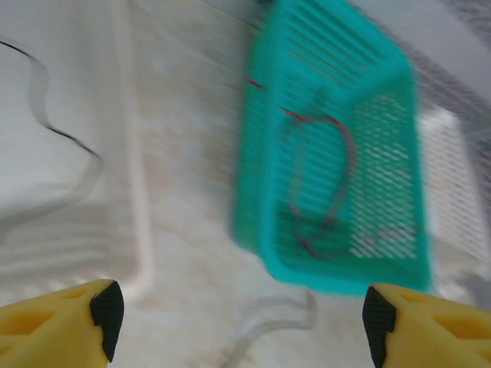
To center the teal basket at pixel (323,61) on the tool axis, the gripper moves 121 millimeters to the right and 43 millimeters up.
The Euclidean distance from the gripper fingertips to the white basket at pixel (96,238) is 212 millimeters.
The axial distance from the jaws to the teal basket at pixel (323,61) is 420 millimeters.
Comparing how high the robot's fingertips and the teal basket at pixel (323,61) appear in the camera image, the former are lower.
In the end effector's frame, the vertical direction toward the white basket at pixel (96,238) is down.
